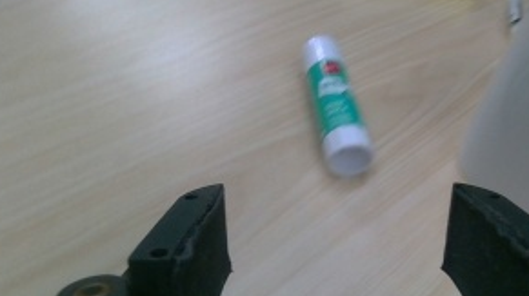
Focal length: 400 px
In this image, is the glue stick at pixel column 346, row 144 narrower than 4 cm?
Yes
